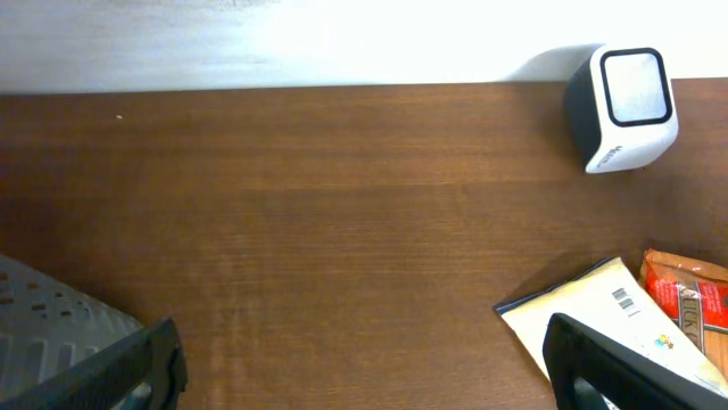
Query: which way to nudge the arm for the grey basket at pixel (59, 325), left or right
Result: That's left.
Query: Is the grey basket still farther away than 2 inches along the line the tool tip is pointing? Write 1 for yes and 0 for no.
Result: 1
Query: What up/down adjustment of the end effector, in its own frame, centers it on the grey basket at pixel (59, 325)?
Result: It's 3.4 inches down in the gripper's frame.
